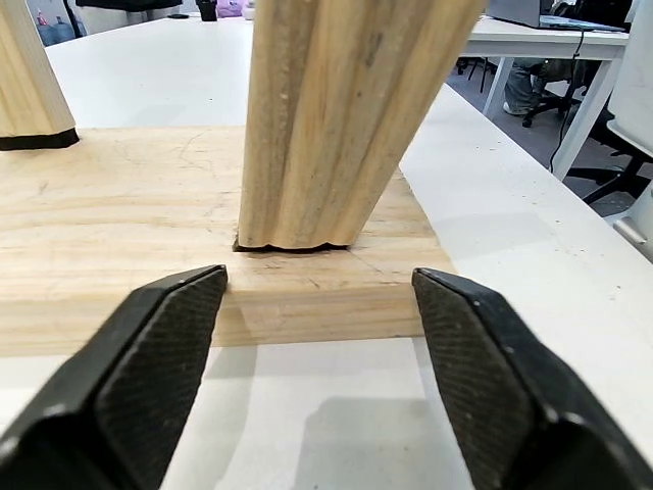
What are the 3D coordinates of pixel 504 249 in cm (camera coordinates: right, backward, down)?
(8.3, -14.5, -0.5)

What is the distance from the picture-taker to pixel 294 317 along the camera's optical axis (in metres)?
0.101

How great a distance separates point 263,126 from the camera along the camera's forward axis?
0.079 metres

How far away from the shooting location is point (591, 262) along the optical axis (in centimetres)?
14.2

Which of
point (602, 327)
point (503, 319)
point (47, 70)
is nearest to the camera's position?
point (503, 319)

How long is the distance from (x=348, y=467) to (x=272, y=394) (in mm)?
30

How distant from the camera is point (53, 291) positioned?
0.296 feet

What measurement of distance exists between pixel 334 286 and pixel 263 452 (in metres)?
0.050

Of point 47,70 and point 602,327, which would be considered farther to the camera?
point 47,70

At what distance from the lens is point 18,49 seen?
136 millimetres

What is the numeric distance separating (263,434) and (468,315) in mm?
64

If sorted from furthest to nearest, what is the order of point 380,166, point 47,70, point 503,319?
1. point 47,70
2. point 380,166
3. point 503,319

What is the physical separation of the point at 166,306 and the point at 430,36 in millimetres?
81

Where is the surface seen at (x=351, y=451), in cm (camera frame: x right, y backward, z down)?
(0.7, -8.3, 5.1)

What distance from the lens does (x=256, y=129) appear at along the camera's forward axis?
8.1 cm

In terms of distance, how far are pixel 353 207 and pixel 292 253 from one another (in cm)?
2.7

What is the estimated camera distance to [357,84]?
0.235 ft

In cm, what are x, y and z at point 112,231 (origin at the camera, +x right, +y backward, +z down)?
(-7.7, -11.2, -1.1)

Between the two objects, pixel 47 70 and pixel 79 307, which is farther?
pixel 47 70

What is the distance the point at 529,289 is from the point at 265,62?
12.5 cm

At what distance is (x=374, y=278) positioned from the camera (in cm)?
10.2

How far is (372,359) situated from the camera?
0.347ft

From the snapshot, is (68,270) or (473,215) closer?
(68,270)
